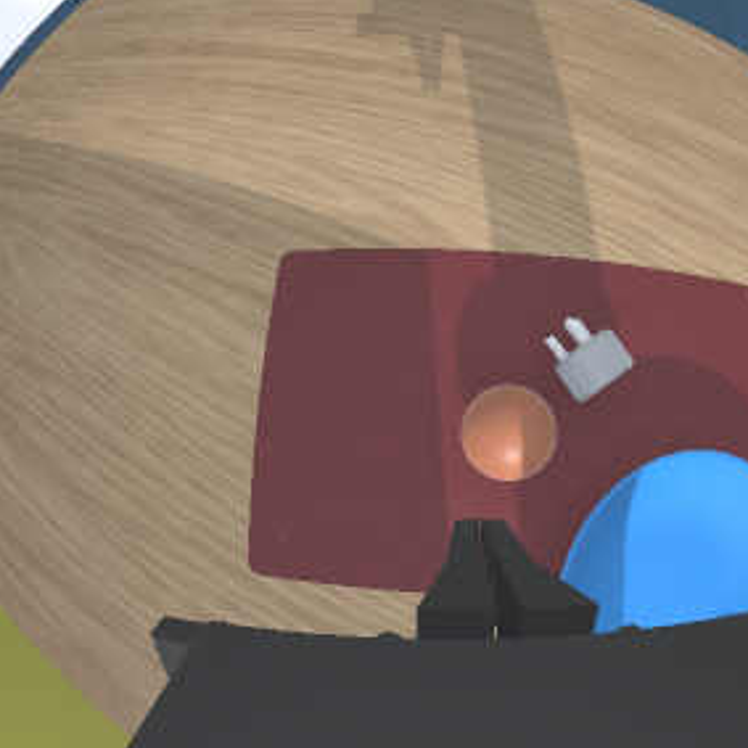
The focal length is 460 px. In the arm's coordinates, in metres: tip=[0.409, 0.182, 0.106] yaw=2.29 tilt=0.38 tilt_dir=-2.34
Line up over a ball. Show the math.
Ball: pixel (508, 432)
Going straight down, the gripper lands at: (466, 503)
Gap right in the picture ≈ 0.021 m
Gap up in the picture ≈ 0.039 m
Picture right, in the arm's axes = (cos(yaw), sin(yaw)) = (cos(2.29), sin(2.29)) = (-0.659, 0.752)
Picture up, in the arm's axes = (-sin(yaw), cos(yaw)) = (-0.752, -0.659)
Move = gap right · picture right + gap up · picture up = 0.021 · (-0.659, 0.752) + 0.039 · (-0.752, -0.659) = (-0.043, -0.010) m
Target = tip + move = (0.409, 0.182) + (-0.043, -0.010) = (0.366, 0.172) m
Distance to move = √((-0.043)² + (-0.010)²) = 0.044 m
Lined up before the move (within 0.02 m)? 0.044 ≥ 0.02, so no
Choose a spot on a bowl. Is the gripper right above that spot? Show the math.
Bowl: pixel (688, 545)
Going straight down, the gripper lands at: (466, 503)
Gap right in the picture ≈ 0.153 m
Gap up in the picture ≈ -0.033 m
Picture right, in the arm's axes = (cos(yaw), sin(yaw)) = (cos(2.29), sin(2.29)) = (-0.659, 0.752)
Picture up, in the arm's axes = (-sin(yaw), cos(yaw)) = (-0.752, -0.659)
Move = gap right · picture right + gap up · picture up = 0.153 · (-0.659, 0.752) + (-0.033) · (-0.752, -0.659) = (-0.076, 0.137) m
Target = tip + move = (0.409, 0.182) + (-0.076, 0.137) = (0.333, 0.319) m
Distance to move = √((-0.076)² + 0.137²) = 0.157 m
Lined up (within 0.02 m)? 0.157 ≥ 0.02, so no
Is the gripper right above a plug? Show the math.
Plug: pixel (590, 360)
Going straight down, the gripper lands at: (466, 503)
Gap right in the picture ≈ 0.074 m
Gap up in the picture ≈ 0.085 m
Picture right, in the arm's axes = (cos(yaw), sin(yaw)) = (cos(2.29), sin(2.29)) = (-0.659, 0.752)
Picture up, in the arm's axes = (-sin(yaw), cos(yaw)) = (-0.752, -0.659)
Move = gap right · picture right + gap up · picture up = 0.074 · (-0.659, 0.752) + 0.085 · (-0.752, -0.659) = (-0.113, 0.000) m
Target = tip + move = (0.409, 0.182) + (-0.113, 0.000) = (0.296, 0.182) m
Distance to move = √((-0.113)² + 0.000²) = 0.113 m
Lined up (within 0.02 m)? 0.113 ≥ 0.02, so no
